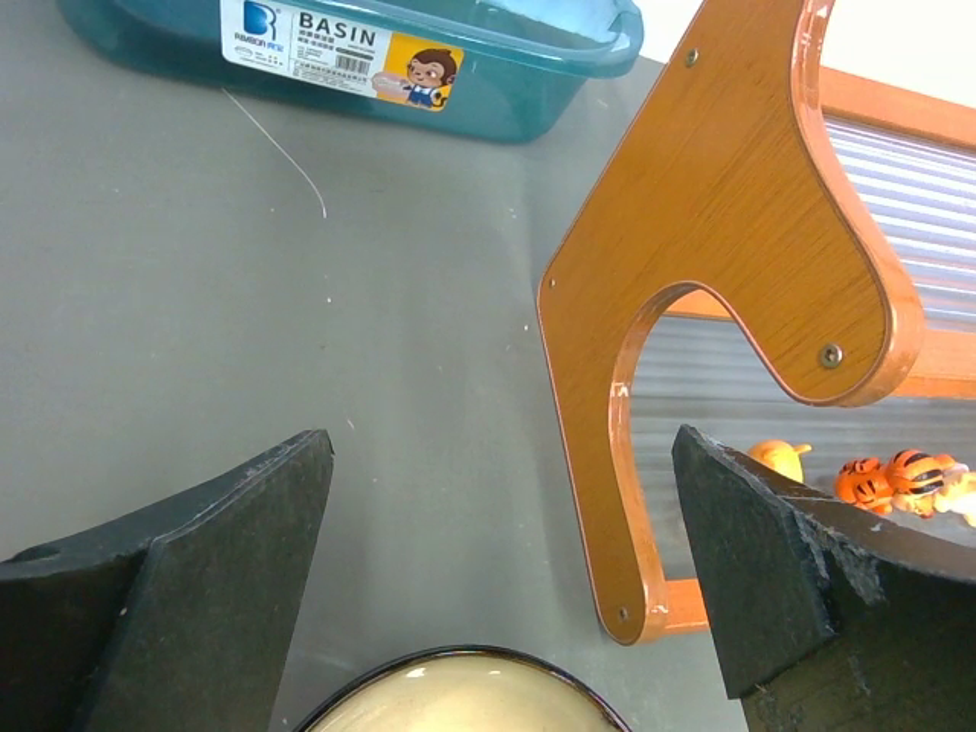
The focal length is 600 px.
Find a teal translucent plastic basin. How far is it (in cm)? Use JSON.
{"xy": [523, 54], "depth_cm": 32.0}
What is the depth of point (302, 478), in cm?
12.9
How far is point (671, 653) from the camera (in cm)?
25.9
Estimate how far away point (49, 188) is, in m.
0.283
